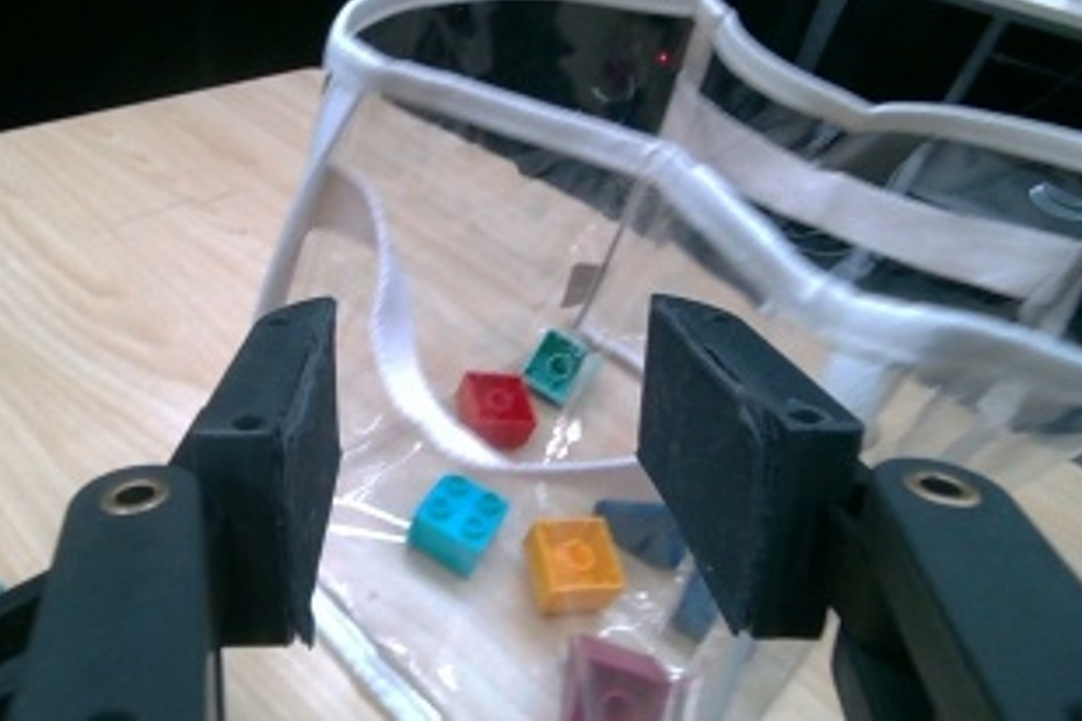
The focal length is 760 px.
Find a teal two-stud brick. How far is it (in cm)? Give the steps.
Location: (460, 516)
Opposite edges: (422, 501), (488, 540)
Span in pixels = √((488 - 422)² + (540 - 501)²) = 77 px
True span ≈ 3.1 cm
Distance = focal length · true span / span in pixels = 760 · 3.1 / 77 = 30.6 cm
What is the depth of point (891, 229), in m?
0.315
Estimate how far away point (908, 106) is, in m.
0.267
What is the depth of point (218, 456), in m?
0.069
